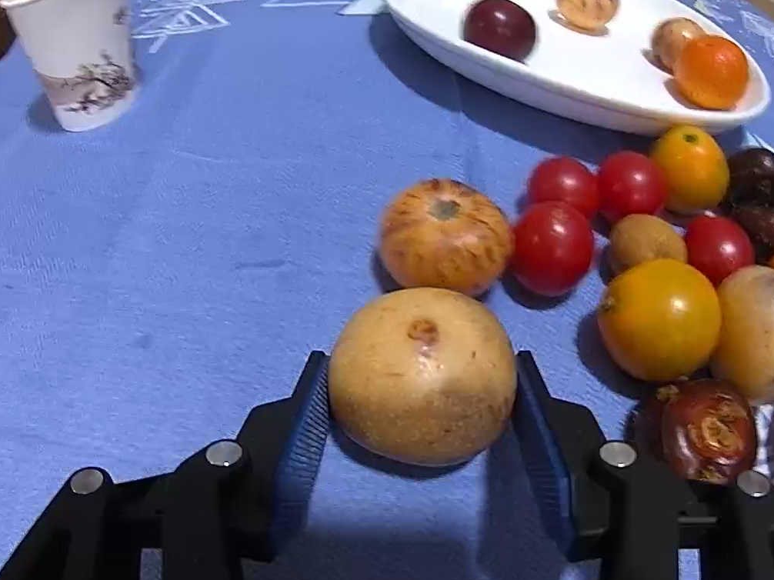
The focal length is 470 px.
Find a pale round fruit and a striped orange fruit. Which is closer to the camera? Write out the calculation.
Pale round fruit: pixel (423, 376), depth ≈ 9.4 cm
Striped orange fruit: pixel (446, 234), depth ≈ 13.2 cm
Depths: 9.4 < 13.2
Closer to the camera: pale round fruit
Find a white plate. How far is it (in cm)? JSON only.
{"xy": [427, 3], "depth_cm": 27.7}
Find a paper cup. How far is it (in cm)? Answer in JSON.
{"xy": [77, 38], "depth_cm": 16.0}
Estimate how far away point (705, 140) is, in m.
0.17
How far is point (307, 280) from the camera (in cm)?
15.0
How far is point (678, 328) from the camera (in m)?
0.11
